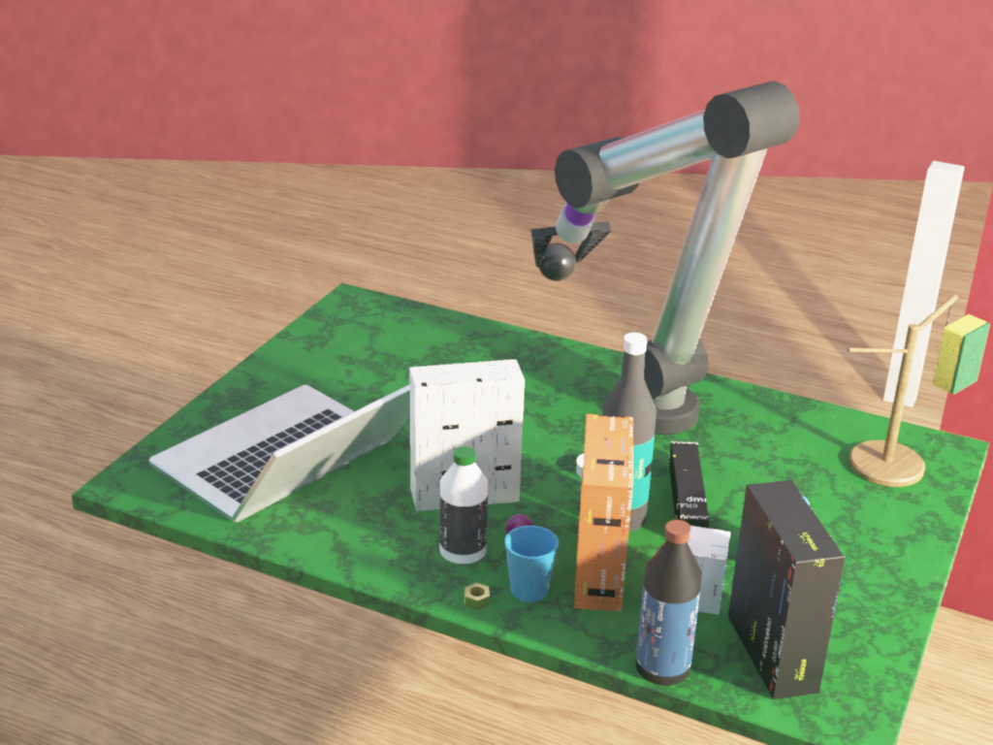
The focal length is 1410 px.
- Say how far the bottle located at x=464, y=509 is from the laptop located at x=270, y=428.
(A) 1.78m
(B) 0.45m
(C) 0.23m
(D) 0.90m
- B
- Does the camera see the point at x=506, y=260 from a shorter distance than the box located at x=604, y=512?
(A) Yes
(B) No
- B
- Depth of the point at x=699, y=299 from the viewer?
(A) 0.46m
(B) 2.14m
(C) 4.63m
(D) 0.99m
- B
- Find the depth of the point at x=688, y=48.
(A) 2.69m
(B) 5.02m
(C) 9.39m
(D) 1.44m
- B
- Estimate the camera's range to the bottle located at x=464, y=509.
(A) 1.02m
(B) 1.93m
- B
